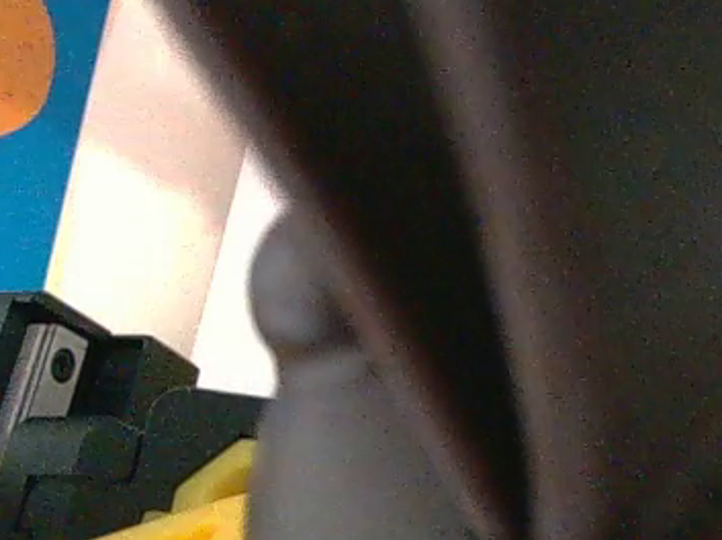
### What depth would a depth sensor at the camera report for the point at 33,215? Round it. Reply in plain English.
Depth: 0.74m.

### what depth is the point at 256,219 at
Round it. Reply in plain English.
It's about 0.65m away.

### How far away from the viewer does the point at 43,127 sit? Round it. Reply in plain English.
Somewhere near 0.72m.

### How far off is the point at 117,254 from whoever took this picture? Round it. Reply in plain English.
Somewhere near 0.78m.

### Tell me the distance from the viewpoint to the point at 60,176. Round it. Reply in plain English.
Roughly 0.74m from the viewpoint.

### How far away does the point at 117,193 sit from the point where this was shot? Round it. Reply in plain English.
Maybe 0.76m.

